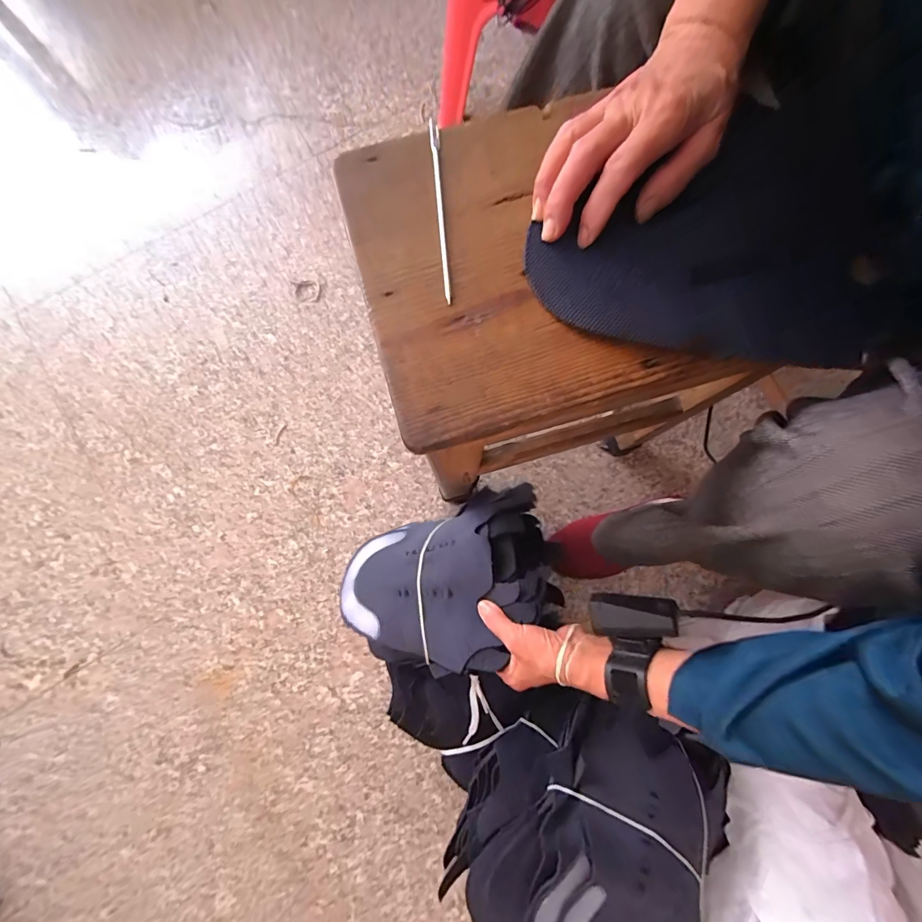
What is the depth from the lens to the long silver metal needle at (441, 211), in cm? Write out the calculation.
Edge pixels: (432, 117), (447, 304)
Actual size parallel to the image plane ≈ 13.1 cm
Size in pixels = √((447 - 432)² + (304 - 117)²) = 188 px
Focal length ≈ 420 px
Distance from the camera = focal length × actual size / size in pixels = 420 × 13.1 / 188 = 29.3 cm
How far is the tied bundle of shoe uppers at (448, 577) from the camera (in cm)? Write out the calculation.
Edge pixels: (340, 597), (563, 597)
Actual size parallel to the image plane ≈ 28.3 cm
Size in pixels = 563 - 340 = 223 px
Distance from the camera = focal length × actual size / size in pixels = 420 × 28.3 / 223 = 53.3 cm
